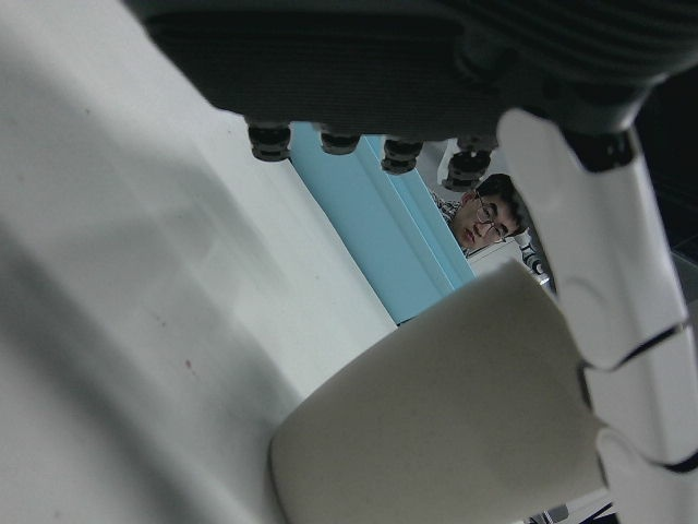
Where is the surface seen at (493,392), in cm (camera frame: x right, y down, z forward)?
(3.8, 3.5, 13.3)

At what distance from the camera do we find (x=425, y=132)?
0.300 ft

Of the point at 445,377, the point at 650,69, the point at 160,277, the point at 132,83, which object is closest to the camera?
the point at 650,69

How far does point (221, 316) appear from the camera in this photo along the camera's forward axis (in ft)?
0.657

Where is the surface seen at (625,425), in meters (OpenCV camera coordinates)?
(0.050, 0.030, 0.091)

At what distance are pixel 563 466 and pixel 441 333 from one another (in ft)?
0.151

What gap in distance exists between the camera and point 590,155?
0.070 meters

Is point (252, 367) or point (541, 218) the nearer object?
point (541, 218)

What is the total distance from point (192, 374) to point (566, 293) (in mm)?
118

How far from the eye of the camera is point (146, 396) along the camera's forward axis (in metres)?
0.134

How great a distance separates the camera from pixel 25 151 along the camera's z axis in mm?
140

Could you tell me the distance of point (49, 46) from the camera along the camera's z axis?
0.185m

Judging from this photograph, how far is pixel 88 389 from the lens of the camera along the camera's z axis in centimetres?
11.6

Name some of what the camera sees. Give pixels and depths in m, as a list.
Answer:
- pale blue bin (376,236): 0.585 m

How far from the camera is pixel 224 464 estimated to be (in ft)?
0.494

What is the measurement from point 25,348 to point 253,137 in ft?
0.280

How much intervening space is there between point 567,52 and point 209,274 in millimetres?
175

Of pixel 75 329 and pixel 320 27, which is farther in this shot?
pixel 75 329
